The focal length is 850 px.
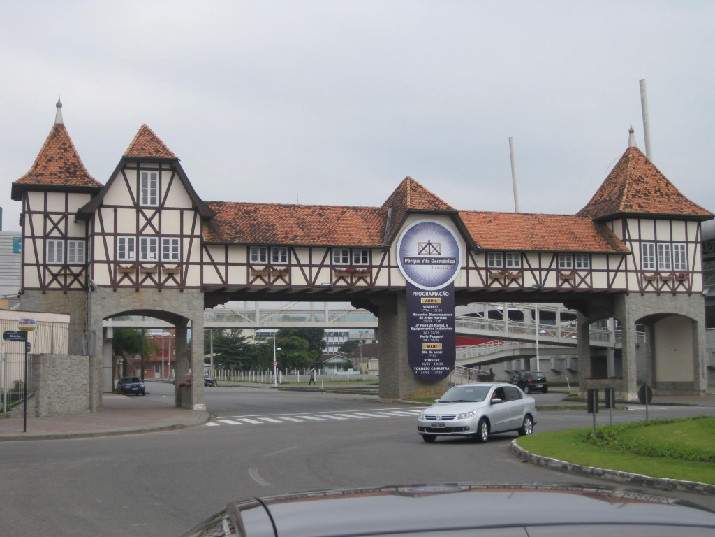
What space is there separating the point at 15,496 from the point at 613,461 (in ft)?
34.2

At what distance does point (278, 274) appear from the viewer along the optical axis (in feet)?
134

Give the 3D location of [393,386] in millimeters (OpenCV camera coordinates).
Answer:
(1891, 6188, 44531)

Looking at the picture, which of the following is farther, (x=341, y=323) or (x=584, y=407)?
(x=341, y=323)

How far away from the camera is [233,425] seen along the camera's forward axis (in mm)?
30750

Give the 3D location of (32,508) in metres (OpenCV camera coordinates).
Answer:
(-4.58, 3.38, 11.93)

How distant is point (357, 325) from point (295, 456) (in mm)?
50600

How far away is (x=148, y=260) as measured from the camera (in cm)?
3853

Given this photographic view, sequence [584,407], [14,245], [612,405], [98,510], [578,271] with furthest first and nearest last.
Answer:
[14,245]
[578,271]
[584,407]
[612,405]
[98,510]

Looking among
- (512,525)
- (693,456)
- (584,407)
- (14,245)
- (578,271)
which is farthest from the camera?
(14,245)

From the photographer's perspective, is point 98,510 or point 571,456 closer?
point 98,510

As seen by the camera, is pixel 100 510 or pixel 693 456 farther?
pixel 693 456

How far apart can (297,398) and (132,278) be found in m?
18.4

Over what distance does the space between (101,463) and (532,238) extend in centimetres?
3243

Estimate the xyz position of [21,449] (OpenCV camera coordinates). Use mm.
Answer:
(-8264, 4437, 20812)

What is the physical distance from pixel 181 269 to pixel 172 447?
18646 mm

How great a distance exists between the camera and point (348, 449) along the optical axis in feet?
66.4

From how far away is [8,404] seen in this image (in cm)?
3020

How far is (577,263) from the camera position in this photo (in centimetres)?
4575

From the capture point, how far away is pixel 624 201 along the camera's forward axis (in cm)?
4634

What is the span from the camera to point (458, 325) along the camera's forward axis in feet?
221

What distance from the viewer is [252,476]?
15.2 metres

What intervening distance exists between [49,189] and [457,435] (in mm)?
26568
